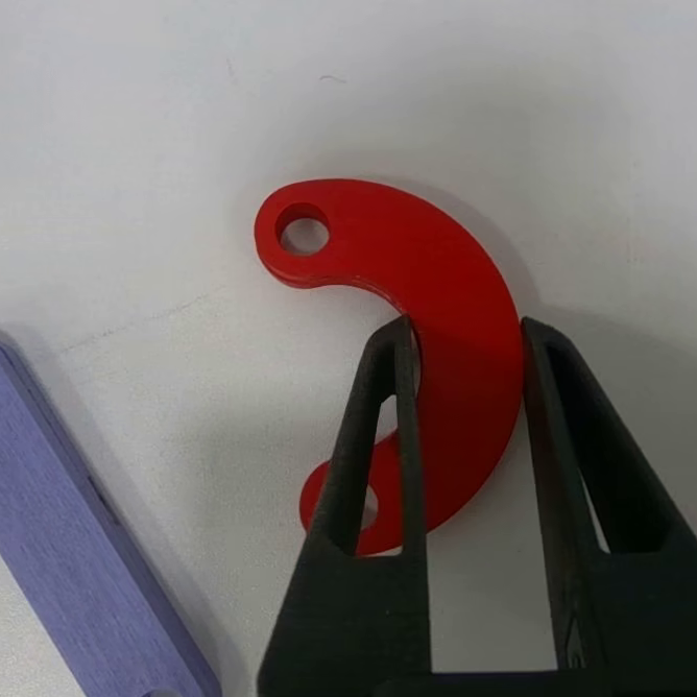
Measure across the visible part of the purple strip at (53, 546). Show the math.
Actual size ≈ 2.0 cm
Endpoints: (11, 573), (113, 511)
Size in the image = √((113 − 11)² + (573 − 511)²) = 119 px
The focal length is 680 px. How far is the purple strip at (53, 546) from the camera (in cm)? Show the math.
Distance from the camera = focal length × actual size ÷ size in the image = 680 × 2.0 ÷ 119 = 11.4 cm
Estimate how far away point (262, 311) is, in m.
0.128
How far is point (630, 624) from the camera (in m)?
0.070
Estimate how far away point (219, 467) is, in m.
0.126
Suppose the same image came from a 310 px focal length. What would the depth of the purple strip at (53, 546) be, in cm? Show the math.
Distance from the camera = focal length × actual size ÷ size in the image = 310 × 2.0 ÷ 119 = 5.2 cm
